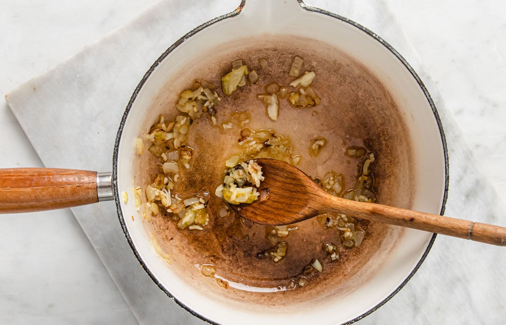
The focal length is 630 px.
> What does the chopped onion at pixel <232, 79> measure lengthwise in centimetres? Round it. Digits only.
2
